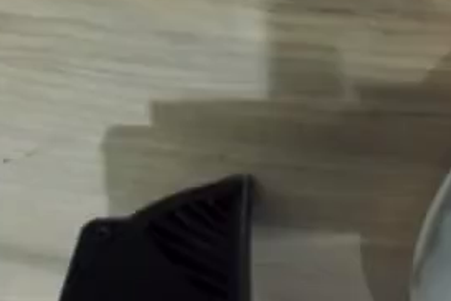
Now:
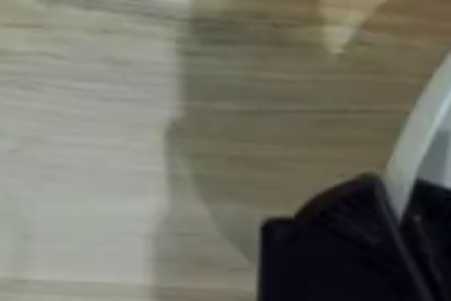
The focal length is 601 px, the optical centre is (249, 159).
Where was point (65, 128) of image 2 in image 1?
[101, 125]
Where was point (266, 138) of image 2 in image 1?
[383, 149]
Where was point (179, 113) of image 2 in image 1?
[261, 111]
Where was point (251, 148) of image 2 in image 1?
[360, 161]
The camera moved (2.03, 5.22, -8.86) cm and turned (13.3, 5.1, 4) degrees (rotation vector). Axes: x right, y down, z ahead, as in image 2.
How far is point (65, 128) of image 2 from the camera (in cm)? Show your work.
Same point in image 1: (101, 125)
Lens distortion: small
Corrected for the turn = (101, 125) rotated by (-13.3, -5.1, -4) degrees = (43, 280)
Shift in y = 280 - 128 = 152 px
Pixels from centre = 280 - 159 = 121 px
Depth = (focal length × move down - pixels from centre × move ahead) / shift = (601 × 5.22 - 121 × (-8.86)) / 152 = (3137.22 - (-1072.06)) / 152 = 4209.28 / 152 = 27.7 cm
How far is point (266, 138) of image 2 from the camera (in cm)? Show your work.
Same point in image 1: (383, 149)
Lens distortion: small
Corrected for the turn = (383, 149) rotated by (-13.3, -5.1, -4) degrees = (334, 282)
Shift in y = 282 - 138 = 144 px
Pixels from centre = 282 - 159 = 123 px
Depth = (focal length × move down - pixels from centre × move ahead) / shift = (601 × 5.22 - 123 × (-8.86)) / 144 = (3137.22 - (-1089.78)) / 144 = 4227 / 144 = 29.4 cm
